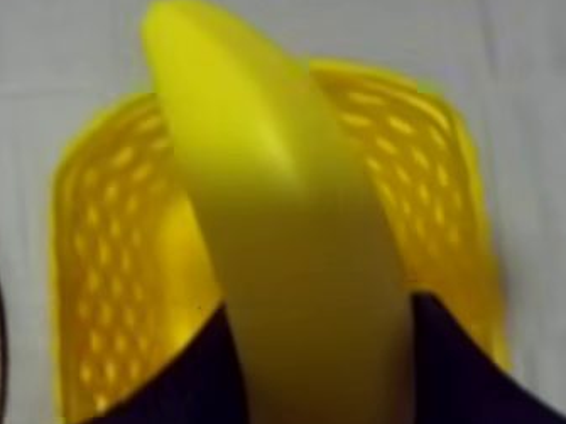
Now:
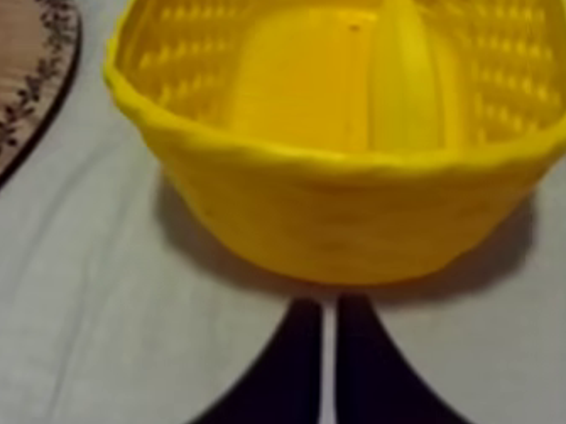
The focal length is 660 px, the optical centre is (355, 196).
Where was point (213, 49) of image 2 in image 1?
[135, 313]
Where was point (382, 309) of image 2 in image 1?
out of view
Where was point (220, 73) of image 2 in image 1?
[147, 320]
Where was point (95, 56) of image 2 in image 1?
[13, 281]
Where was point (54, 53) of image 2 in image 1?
out of view
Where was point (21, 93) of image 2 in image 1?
out of view
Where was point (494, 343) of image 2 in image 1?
out of view
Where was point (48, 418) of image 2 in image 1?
out of view
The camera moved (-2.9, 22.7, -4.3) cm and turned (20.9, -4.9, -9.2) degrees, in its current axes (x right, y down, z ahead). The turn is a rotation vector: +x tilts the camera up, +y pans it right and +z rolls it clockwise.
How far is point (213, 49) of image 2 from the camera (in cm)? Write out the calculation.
In image 1: (135, 313)
Lens distortion: too large to triangulate
Depth by eye ≈ 32.6 cm
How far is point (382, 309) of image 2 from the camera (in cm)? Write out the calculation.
In image 1: out of view, so can't triangulate
Depth by eye ≈ 28.7 cm
